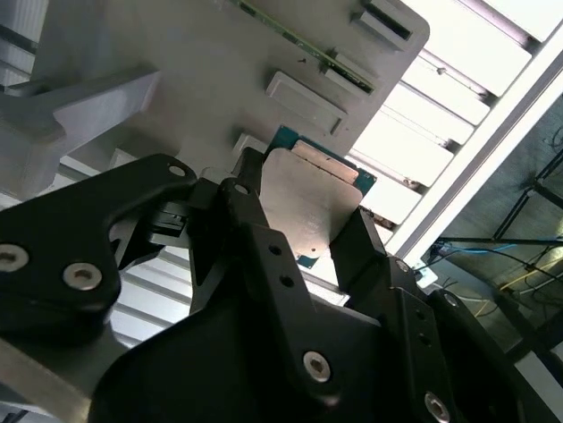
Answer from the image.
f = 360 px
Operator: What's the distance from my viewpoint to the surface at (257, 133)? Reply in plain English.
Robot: The surface at (257, 133) lies at roughly 255 mm from the camera.
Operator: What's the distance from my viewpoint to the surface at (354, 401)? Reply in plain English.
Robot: The surface at (354, 401) lies at roughly 68 mm from the camera.
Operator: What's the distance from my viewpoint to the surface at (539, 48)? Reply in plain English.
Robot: The surface at (539, 48) lies at roughly 236 mm from the camera.
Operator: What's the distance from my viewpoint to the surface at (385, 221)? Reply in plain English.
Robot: The surface at (385, 221) lies at roughly 301 mm from the camera.
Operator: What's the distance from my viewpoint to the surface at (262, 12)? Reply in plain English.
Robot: The surface at (262, 12) lies at roughly 216 mm from the camera.
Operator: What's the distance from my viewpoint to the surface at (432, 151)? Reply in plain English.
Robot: The surface at (432, 151) lies at roughly 270 mm from the camera.
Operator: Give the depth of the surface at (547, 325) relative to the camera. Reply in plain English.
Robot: The camera is separated from the surface at (547, 325) by 1410 mm.
